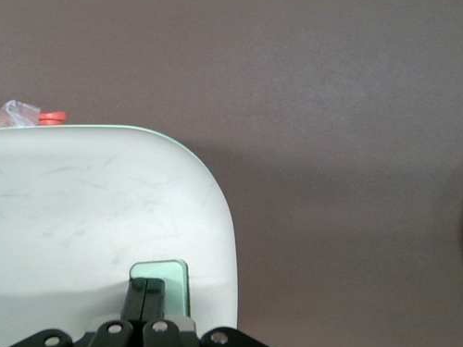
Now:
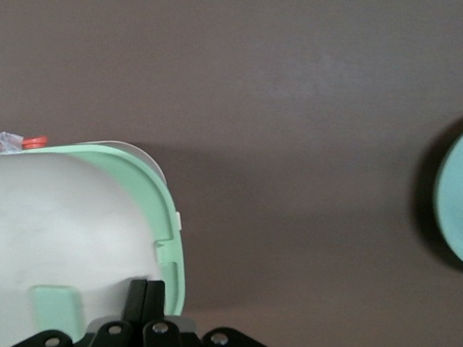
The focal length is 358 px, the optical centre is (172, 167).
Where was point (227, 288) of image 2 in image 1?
[249, 313]
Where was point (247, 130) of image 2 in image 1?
[288, 131]
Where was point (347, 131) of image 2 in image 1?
[400, 142]
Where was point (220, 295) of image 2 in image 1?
[241, 321]
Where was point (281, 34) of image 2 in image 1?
[335, 24]
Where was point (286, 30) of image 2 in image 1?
[342, 20]
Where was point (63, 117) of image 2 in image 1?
[74, 99]
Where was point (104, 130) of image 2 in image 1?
[122, 118]
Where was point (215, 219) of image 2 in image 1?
[242, 232]
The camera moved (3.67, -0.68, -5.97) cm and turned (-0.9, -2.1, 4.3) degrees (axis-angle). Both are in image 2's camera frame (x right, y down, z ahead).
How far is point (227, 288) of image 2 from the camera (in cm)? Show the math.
In image 1: (249, 313)
Lens distortion: small
Without the rotation = (249, 313) rotated by (0.9, 2.1, -4.3) degrees = (273, 301)
Disparity in x = 273 - 227 = 46 px
Pixels from centre = 273 - 172 = 101 px
Depth = (focal length * move right - pixels from centre * move ahead) / disparity = (358 * 3.67 - 101 * (-5.97)) / 46 = (1313.86 - (-602.97)) / 46 = 1916.83 / 46 = 41.7 cm
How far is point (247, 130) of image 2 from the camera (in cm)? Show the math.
In image 1: (288, 131)
Lens distortion: small
Without the rotation = (288, 131) rotated by (0.9, 2.1, -4.3) degrees = (300, 116)
Disparity in x = 300 - 247 = 53 px
Pixels from centre = 300 - 172 = 128 px
Depth = (focal length * move right - pixels from centre * move ahead) / disparity = (358 * 3.67 - 128 * (-5.97)) / 53 = (1313.86 - (-764.16)) / 53 = 2078.02 / 53 = 39.2 cm
